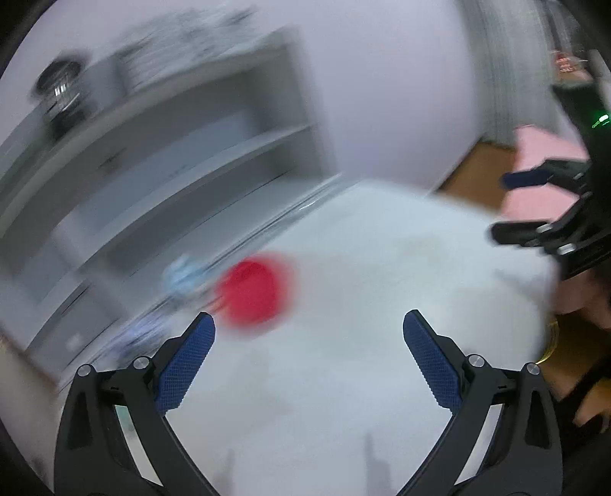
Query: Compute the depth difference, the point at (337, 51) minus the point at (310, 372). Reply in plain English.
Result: About 350 millimetres.
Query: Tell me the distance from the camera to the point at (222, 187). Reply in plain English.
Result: It's 490 millimetres away.
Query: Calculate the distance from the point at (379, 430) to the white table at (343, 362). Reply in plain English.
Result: Just about 74 millimetres.
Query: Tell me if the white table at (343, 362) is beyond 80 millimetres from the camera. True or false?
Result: true
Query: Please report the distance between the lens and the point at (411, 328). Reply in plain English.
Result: I'd say 103 millimetres.
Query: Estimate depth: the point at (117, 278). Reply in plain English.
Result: It's roughly 338 millimetres from the lens.
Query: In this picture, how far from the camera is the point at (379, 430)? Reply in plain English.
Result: Maybe 138 millimetres.
